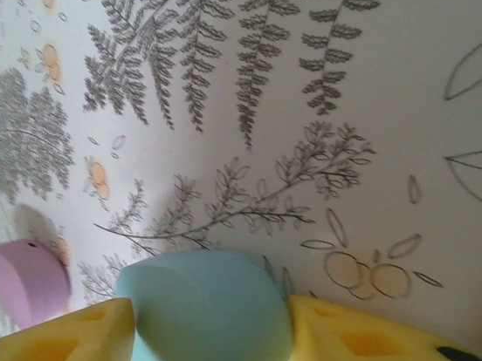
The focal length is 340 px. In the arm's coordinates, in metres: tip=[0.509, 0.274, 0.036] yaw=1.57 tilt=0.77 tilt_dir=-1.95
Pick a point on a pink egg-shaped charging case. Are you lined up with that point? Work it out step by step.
Pink egg-shaped charging case: pixel (29, 279)
Spot straight below the gripper: (209, 312)
Offset right in the image ≈ -0.116 m
Offset up in the image ≈ -0.025 m (measured parallel to the ground, though from here the point appears above the landing spot)
Image right, in the arm's axes = (cos(yaw), sin(yaw)) = (cos(1.57), sin(1.57)) = (0.001, 1.000)
Image up, in the arm's axes = (-sin(yaw), cos(yaw)) = (-1.000, 0.001)
Move = offset right × image right + offset up × image up = -0.116 × (0.001, 1.000) + (-0.025) × (-1.000, 0.001) = (0.025, -0.116) m
Goal = tip + move = (0.509, 0.274) + (0.025, -0.116) = (0.534, 0.158) m
Length of the move = √(0.025² + (-0.116)²) = 0.119 m
Lined up (within 0.02 m)? 0.119 ≥ 0.02, so no
